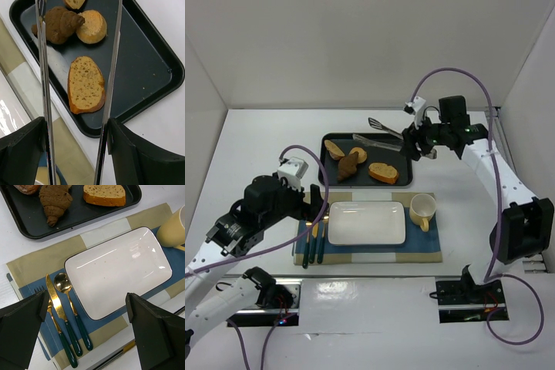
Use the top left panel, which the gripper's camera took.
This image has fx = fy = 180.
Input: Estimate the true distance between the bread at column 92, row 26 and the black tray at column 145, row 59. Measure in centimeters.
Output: Somewhere around 13.3 centimeters.
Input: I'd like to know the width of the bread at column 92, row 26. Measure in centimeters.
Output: Around 5.5 centimeters, I'd say.
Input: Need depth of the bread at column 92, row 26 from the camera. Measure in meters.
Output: Roughly 0.339 meters from the viewpoint.
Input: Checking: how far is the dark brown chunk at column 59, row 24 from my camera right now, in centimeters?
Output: The depth is 32.9 centimeters.
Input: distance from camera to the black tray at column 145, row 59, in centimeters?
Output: Close to 36.8 centimeters.
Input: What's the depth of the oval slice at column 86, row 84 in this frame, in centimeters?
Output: Depth: 33.9 centimeters.
